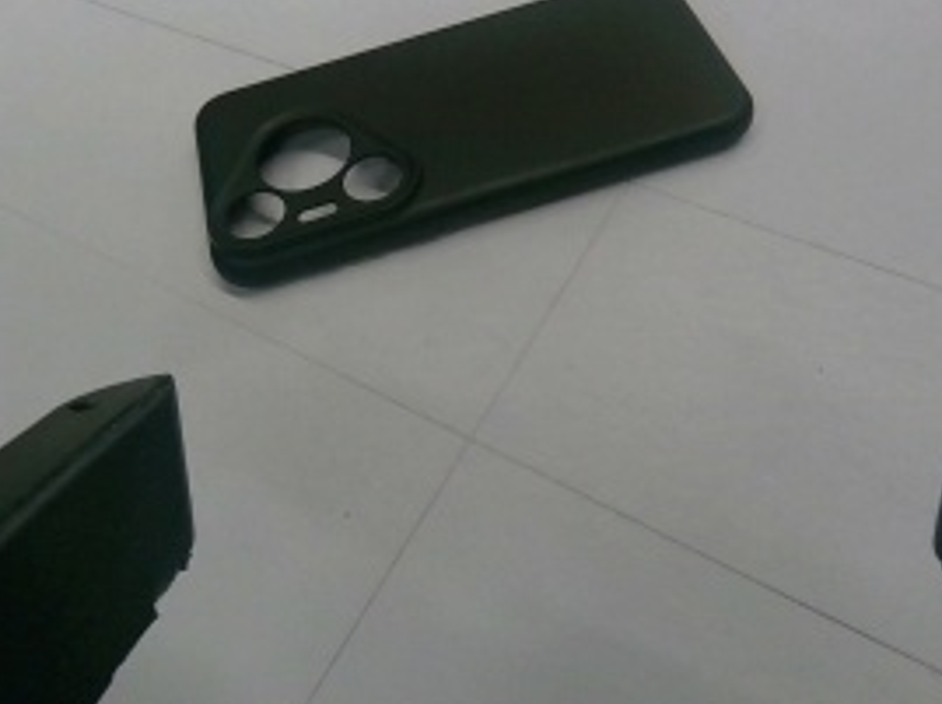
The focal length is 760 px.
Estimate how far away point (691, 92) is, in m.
0.229
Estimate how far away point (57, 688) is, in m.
0.067
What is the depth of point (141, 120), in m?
0.264
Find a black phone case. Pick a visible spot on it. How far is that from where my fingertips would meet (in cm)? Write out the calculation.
Where the fingertips would meet: at (549, 408), depth: about 11.2 cm
Black phone case: at (569, 92), depth: about 23.4 cm
Ahead = object depth - fingertip depth = 23.4 - 11.2 = 12.2 cm
Right of the fingertips: about 1.6 cm
Down from the fingertips: about -9.0 cm
Straight-line distance = sqrt(ahead^2 + right^2 + down^2) = sqrt(12.2^2 + 1.6^2 + (-9.0)^2) = 15.2 cm
